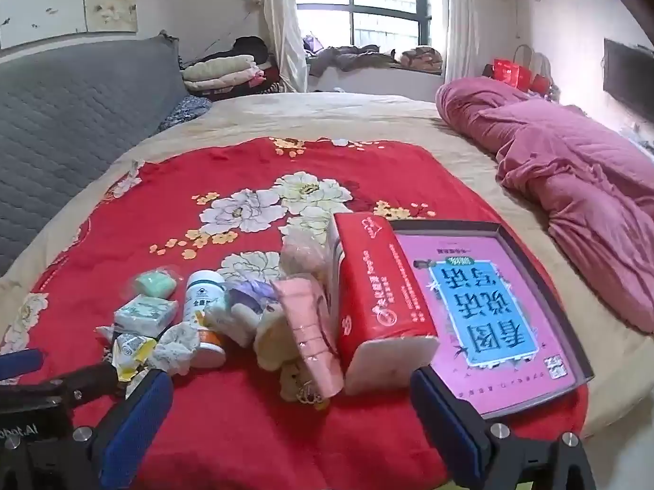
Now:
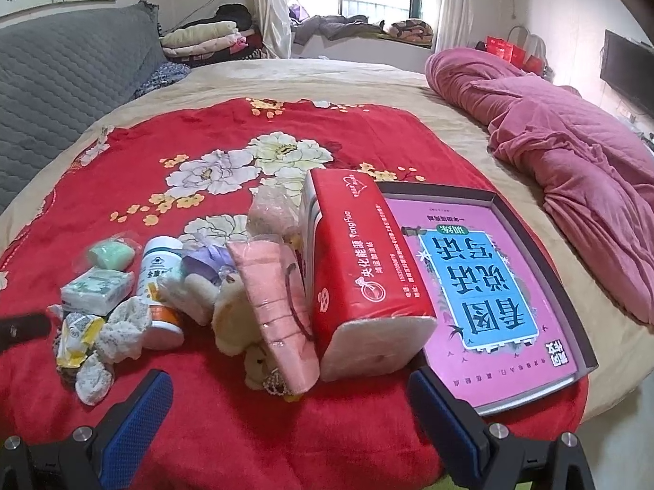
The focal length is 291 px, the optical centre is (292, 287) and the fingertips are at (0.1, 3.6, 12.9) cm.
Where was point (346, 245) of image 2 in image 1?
[364, 280]
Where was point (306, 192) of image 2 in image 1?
[330, 233]
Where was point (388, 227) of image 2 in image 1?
[400, 264]
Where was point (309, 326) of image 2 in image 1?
[336, 346]
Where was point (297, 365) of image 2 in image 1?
[326, 375]
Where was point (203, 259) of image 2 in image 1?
[247, 292]
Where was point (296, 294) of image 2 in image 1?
[325, 321]
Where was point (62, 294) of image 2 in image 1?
[115, 317]
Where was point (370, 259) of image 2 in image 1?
[384, 291]
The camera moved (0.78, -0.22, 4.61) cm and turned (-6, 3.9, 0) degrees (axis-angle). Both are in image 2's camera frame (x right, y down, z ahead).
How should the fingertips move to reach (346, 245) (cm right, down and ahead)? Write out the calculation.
Match in image 1: (364, 280)
Lens distortion: small
Without the rotation = (364, 280) rotated by (6, -3.9, 0) degrees = (344, 250)
Parallax in y = 250 - 245 = 5 px, too small to triangulate
Depth ≈ 20.0 cm
Right of the camera = (x - centre x) × depth / focal length = (346 - 292) × 20.0 / 291 = 3.7 cm
Down from the camera = (y - centre y) × depth / focal length = (245 - 287) × 20.0 / 291 = -2.9 cm
Offset = (right, down, depth) - fingertips = (3.7, -2.9, 20.0) - (0.1, 3.6, 12.9) = (3.6, -6.5, 7.1) cm
Would the fingertips close on that exact spot? no
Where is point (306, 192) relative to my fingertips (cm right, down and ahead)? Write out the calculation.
Match in image 1: (330, 233)
Lens distortion: small
Without the rotation = (330, 233) rotated by (6, -3.9, 0) degrees = (311, 201)
Parallax in y = 201 - 192 = 9 px, too small to triangulate
Depth ≈ 26.2 cm
Right of the camera ≈ 1.3 cm
Down from the camera ≈ -8.9 cm
Offset = (right, down, depth) - fingertips = (1.3, -8.9, 26.2) - (0.1, 3.6, 12.9) = (1.2, -12.5, 13.3) cm
Would the fingertips close on that exact spot? no
